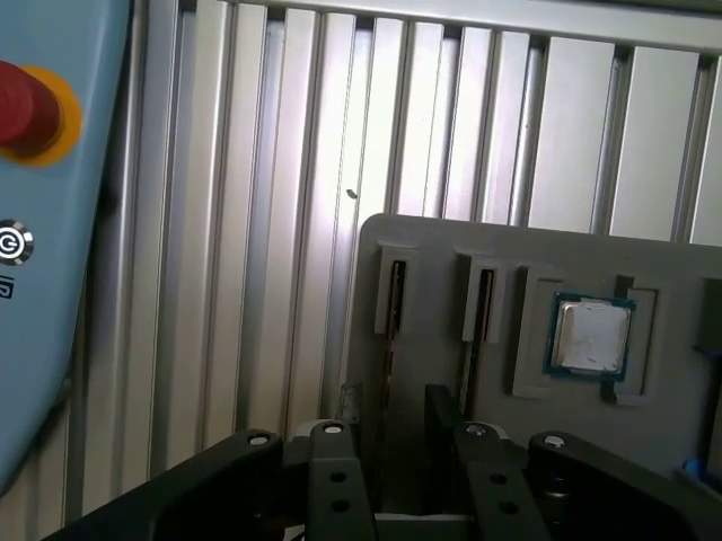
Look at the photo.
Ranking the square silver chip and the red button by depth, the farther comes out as the square silver chip.
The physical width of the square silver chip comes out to 1.2 inches.
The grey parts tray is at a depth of 7.9 inches.
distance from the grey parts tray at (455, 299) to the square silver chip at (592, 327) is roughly 2.4 inches
